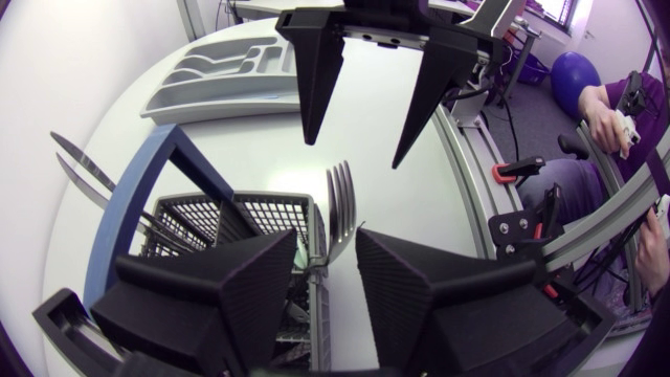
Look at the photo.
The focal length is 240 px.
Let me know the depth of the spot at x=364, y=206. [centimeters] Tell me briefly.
Estimated at 30.3 cm.
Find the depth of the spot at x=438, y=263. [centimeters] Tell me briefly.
About 5.0 cm from the camera.
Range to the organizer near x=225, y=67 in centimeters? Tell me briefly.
Roughly 50.8 cm from the viewpoint.
